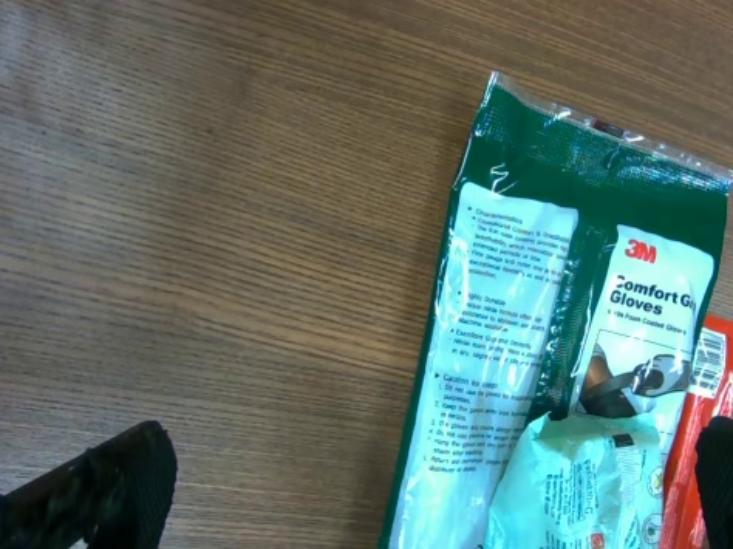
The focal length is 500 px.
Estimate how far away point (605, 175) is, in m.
0.219
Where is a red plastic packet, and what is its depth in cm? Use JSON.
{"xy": [709, 402], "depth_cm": 23.8}
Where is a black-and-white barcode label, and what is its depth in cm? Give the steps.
Location: (709, 353)
Edges: (703, 396), (714, 331)
Apparent size = √((714 - 703)² + (396 - 331)²) = 66 px
True size ≈ 3.2 cm
Depth = focal length × true size / apparent size = 500 × 3.2 / 66 = 24.2 cm
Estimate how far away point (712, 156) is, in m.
0.252
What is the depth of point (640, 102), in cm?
23.9
